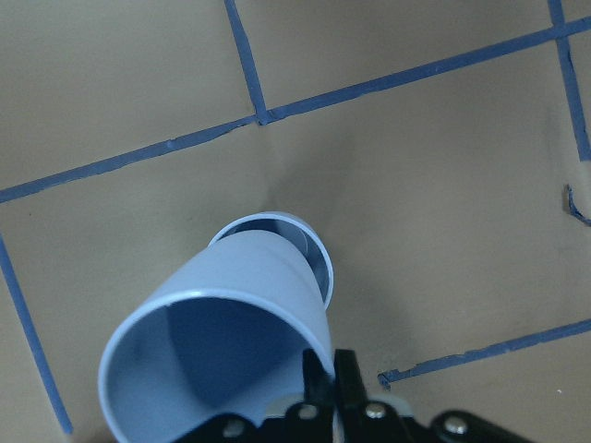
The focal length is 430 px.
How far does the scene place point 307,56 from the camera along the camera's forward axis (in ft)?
1.095

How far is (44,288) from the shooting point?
36.1cm

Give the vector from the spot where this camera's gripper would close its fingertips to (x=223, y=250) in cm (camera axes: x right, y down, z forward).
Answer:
(-4.5, -4.6, 2.6)

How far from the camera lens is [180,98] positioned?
1.114 feet

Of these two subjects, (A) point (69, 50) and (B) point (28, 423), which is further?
(B) point (28, 423)

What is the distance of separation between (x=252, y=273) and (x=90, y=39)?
284 mm

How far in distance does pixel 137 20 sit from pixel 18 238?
0.204 m

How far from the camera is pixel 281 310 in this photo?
13.4 cm

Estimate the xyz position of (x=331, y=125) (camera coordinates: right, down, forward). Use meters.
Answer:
(0.024, -0.074, 0.339)

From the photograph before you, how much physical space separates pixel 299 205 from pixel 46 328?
0.793 ft

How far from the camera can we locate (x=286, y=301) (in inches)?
5.65

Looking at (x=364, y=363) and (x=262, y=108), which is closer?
(x=262, y=108)

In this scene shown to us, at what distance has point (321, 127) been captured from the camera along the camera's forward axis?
34.0 centimetres

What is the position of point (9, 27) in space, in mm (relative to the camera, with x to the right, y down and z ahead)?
(-231, -152, 335)

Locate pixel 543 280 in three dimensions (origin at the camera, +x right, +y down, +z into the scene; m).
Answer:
(0.199, 0.051, 0.350)

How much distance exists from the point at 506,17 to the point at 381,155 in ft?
0.462

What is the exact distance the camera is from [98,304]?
0.361 meters

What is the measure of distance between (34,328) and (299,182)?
260mm

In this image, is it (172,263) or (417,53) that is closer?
(417,53)

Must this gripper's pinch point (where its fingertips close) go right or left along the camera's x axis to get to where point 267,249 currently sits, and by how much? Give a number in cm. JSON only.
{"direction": "left", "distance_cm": 2.7}

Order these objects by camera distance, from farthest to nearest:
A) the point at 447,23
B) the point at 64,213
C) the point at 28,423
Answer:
the point at 28,423, the point at 64,213, the point at 447,23

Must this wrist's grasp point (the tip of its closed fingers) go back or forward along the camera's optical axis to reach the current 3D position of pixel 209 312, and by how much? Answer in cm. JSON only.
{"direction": "forward", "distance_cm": 6.2}

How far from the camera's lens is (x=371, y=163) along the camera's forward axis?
342mm

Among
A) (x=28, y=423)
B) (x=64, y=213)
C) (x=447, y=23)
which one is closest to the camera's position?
(x=447, y=23)

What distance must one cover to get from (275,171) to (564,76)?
0.238 metres

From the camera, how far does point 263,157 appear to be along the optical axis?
34.4 centimetres

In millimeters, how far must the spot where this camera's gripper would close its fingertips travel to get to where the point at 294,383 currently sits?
25
